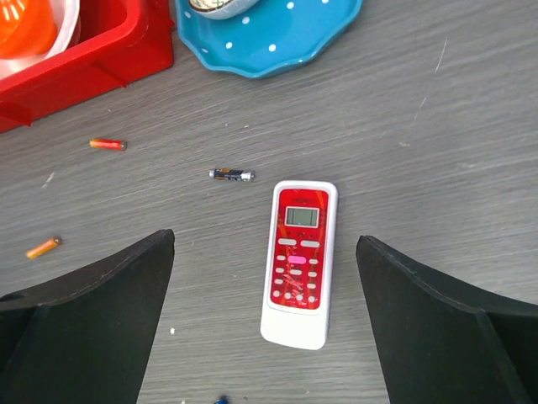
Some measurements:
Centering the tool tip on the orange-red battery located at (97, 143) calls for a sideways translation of 19cm left.
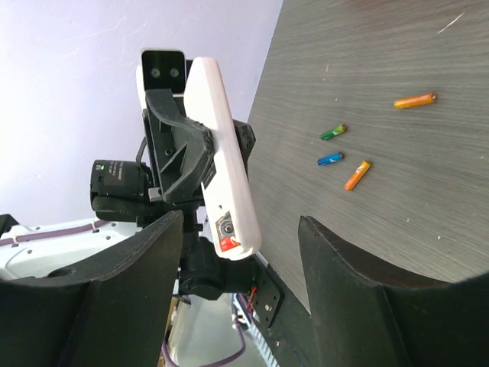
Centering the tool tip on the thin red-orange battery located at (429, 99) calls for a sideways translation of 18cm right.
